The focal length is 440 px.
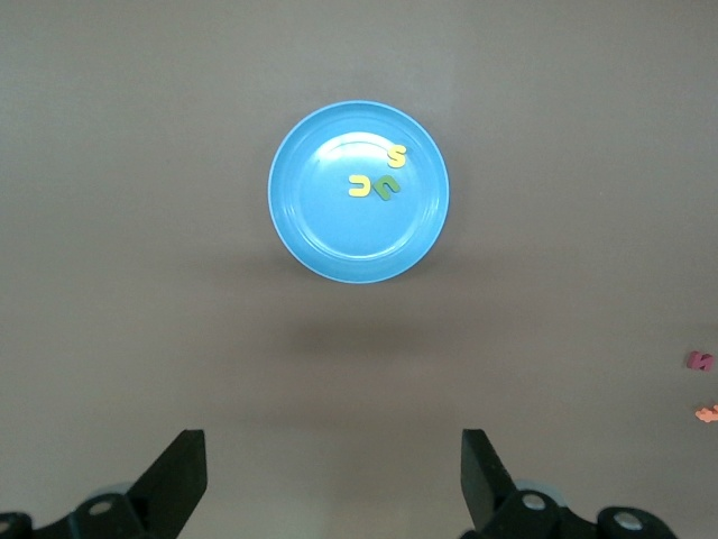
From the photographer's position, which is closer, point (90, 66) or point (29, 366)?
point (90, 66)

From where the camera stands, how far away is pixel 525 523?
0.316ft

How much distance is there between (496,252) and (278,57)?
0.325 meters

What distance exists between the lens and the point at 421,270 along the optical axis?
51.7 cm

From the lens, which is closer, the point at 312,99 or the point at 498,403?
the point at 312,99

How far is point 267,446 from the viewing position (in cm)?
57.2

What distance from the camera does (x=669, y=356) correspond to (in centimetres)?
54.3

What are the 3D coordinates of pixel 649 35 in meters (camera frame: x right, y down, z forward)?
(0.303, -0.253, 0.457)

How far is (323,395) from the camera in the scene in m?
0.554

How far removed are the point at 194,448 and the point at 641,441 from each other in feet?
2.052

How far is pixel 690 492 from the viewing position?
1.928 feet

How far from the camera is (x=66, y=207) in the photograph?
0.499m

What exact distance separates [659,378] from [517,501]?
1.855 feet

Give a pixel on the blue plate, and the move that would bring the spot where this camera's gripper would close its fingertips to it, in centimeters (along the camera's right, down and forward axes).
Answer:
(327,236), offset (-3.0, -10.6, 33.7)

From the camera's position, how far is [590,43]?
1.505ft

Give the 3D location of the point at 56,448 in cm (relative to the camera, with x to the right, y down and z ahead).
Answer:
(-40.7, 23.2, 57.3)

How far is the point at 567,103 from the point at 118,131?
49.7cm

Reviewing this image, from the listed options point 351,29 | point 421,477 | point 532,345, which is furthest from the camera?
point 421,477
